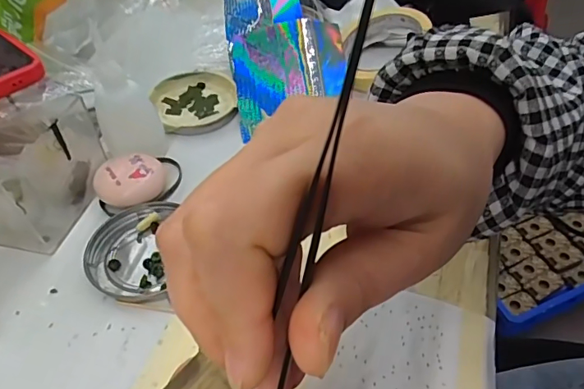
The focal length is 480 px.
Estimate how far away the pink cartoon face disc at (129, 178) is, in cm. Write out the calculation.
Opposite edges: (93, 181), (166, 181)
True size ≈ 5.5 cm
Size in pixels = 166 − 93 = 73 px
Distance from the camera = focal length × true size ÷ size in pixels = 480 × 5.5 ÷ 73 = 36.2 cm
